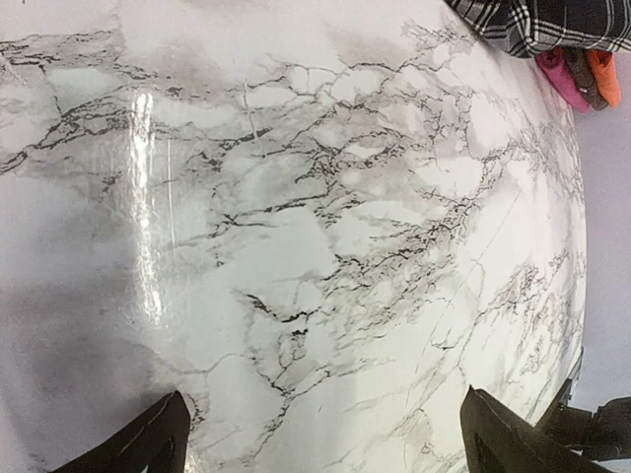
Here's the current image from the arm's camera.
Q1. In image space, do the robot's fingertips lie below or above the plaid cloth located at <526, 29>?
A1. below

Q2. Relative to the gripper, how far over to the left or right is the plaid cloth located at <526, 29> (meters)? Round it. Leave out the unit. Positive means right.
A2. +0.16

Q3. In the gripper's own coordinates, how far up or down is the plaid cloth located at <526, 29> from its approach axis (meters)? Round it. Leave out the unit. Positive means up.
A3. +0.16

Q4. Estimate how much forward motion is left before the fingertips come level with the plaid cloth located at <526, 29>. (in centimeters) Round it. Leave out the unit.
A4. 19

